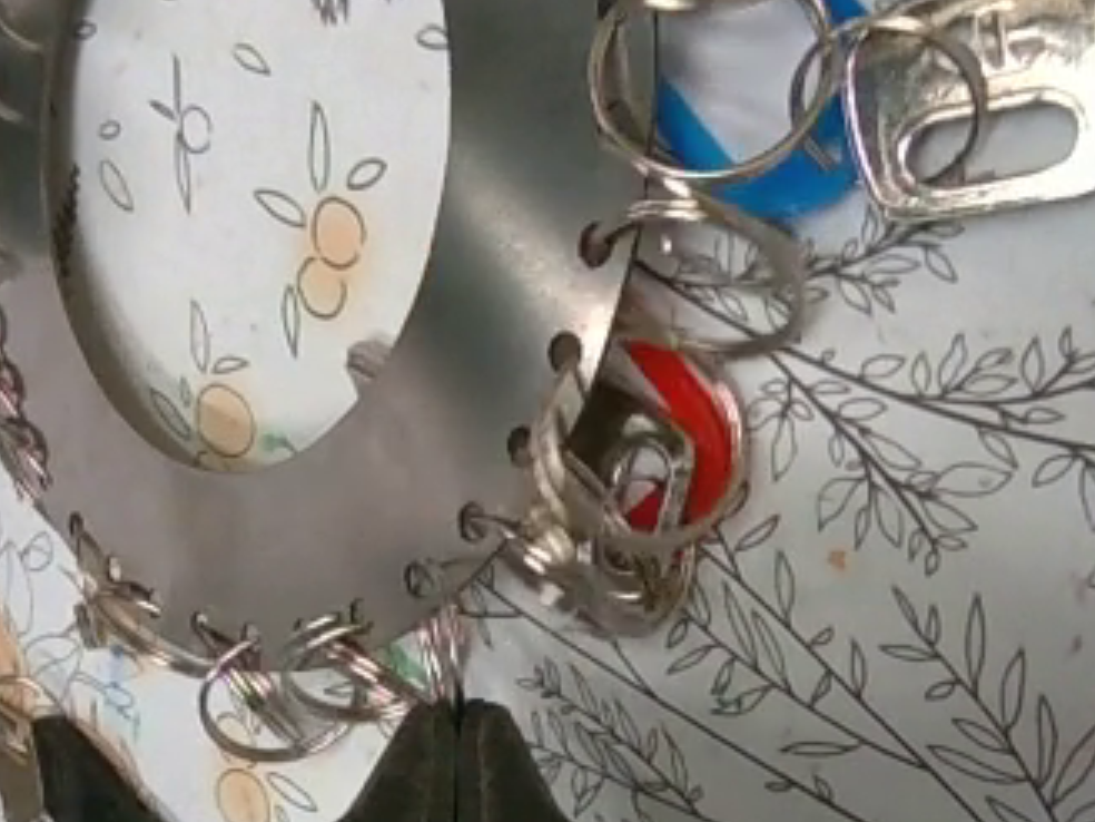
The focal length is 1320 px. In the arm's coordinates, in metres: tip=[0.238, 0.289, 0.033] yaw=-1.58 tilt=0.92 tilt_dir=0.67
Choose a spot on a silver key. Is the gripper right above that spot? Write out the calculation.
Silver key: pixel (1009, 15)
Where the gripper would land: (559, 695)
Gap right in the picture ≈ 0.049 m
Gap up in the picture ≈ 0.073 m
Picture right, in the arm's axes = (cos(yaw), sin(yaw)) = (cos(-1.58), sin(-1.58)) = (-0.009, -1.000)
Picture up, in the arm's axes = (-sin(yaw), cos(yaw)) = (1.000, -0.009)
Move = gap right · picture right + gap up · picture up = 0.049 · (-0.009, -1.000) + 0.073 · (1.000, -0.009) = (0.073, -0.050) m
Target = tip + move = (0.238, 0.289) + (0.073, -0.050) = (0.311, 0.239) m
Distance to move = √(0.073² + (-0.050)²) = 0.088 m
Lined up (within 0.02 m)? 0.088 ≥ 0.02, so no
